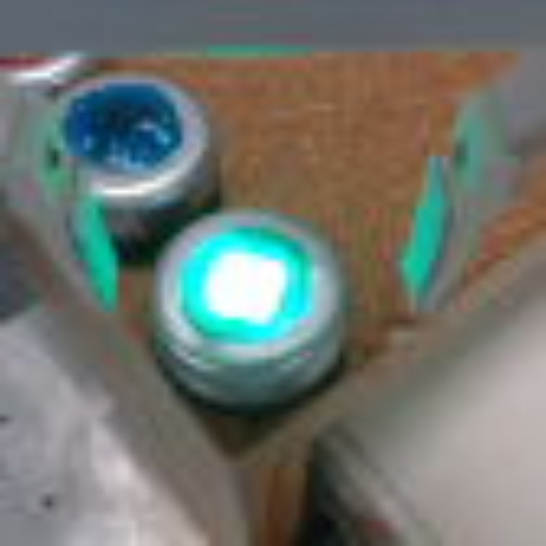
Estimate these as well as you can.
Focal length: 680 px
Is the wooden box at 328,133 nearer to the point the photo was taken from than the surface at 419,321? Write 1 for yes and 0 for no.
0

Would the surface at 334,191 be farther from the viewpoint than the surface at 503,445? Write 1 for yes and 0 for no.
0

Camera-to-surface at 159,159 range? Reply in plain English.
Estimated at 246 mm.

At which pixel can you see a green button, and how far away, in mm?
250,295, 219 mm

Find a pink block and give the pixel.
I can't see the pink block here.

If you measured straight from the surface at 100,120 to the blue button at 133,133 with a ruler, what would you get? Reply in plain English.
I'd say 12 mm.

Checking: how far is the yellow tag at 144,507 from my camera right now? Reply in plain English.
I can't see the yellow tag here.

